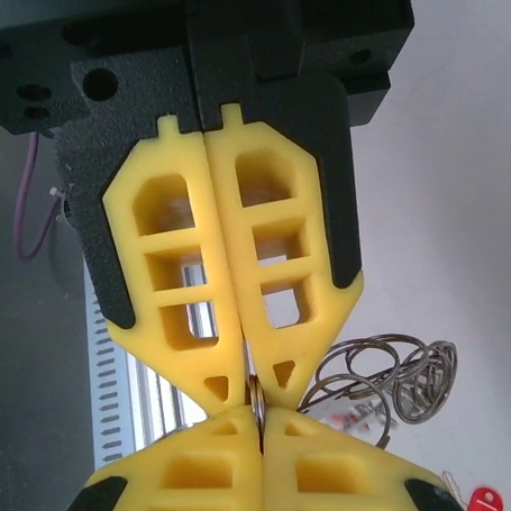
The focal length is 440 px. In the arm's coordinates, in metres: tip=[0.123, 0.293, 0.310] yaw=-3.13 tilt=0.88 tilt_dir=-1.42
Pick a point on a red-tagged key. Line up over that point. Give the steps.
Red-tagged key: pixel (486, 502)
Spot straight below the gripper: (321, 447)
Offset right in the picture ≈ 0.122 m
Offset up in the picture ≈ -0.038 m
Picture right, in the arm's axes = (cos(yaw), sin(yaw)) = (cos(-3.13), sin(-3.13)) = (-1.000, -0.012)
Picture up, in the arm's axes = (-sin(yaw), cos(yaw)) = (0.012, -1.000)
Move = offset right · picture right + offset up · picture up = 0.122 · (-1.000, -0.012) + (-0.038) · (0.012, -1.000) = (-0.122, 0.037) m
Target = tip + move = (0.123, 0.293) + (-0.122, 0.037) = (0.001, 0.330) m
Distance to move = √((-0.122)² + 0.037²) = 0.127 m
Lined up to begin with (within 0.02 m)? 0.127 ≥ 0.02, so no
